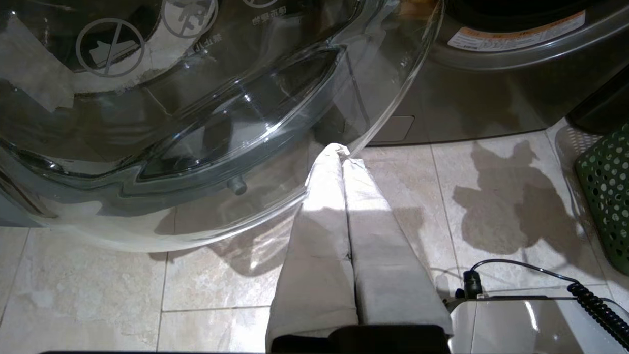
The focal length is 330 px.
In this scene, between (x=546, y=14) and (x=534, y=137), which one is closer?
(x=546, y=14)

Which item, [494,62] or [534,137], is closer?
[494,62]

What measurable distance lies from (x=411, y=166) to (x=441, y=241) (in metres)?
0.20

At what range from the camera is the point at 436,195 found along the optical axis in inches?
32.75

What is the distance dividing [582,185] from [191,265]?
0.97 m

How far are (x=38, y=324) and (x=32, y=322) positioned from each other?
1.5 cm

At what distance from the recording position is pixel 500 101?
0.74 meters

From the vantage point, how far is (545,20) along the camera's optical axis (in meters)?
0.59

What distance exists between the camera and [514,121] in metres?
0.83

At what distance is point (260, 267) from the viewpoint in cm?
74.8

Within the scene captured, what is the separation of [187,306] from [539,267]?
0.80 m

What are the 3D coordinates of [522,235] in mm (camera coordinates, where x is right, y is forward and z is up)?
(498, 793, -141)

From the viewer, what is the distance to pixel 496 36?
23.78 inches

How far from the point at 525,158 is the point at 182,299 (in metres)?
0.92

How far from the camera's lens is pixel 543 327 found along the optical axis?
477 millimetres

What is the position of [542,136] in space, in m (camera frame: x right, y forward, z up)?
(0.623, 0.907, 0.110)

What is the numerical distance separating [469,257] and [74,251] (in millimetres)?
916

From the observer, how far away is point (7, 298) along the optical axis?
2.334ft

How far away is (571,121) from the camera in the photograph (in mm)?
919

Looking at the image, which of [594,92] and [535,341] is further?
[594,92]

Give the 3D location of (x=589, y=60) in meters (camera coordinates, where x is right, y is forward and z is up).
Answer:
(0.539, 0.656, 0.228)
